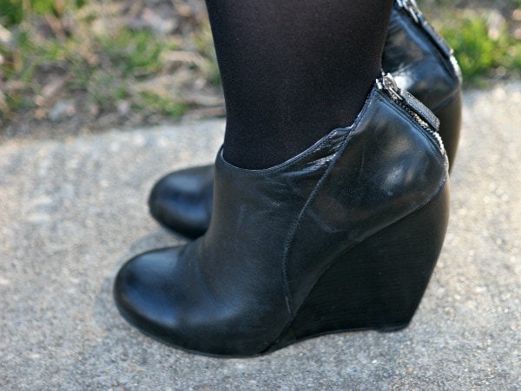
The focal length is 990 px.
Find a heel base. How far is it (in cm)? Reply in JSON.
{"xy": [375, 279], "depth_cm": 67.0}
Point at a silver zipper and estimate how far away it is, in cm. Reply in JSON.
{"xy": [402, 102], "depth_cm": 62.7}
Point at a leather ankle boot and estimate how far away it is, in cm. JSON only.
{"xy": [304, 240], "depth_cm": 63.8}
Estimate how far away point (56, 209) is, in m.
0.848
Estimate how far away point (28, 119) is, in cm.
98.4
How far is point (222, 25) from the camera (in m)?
0.592
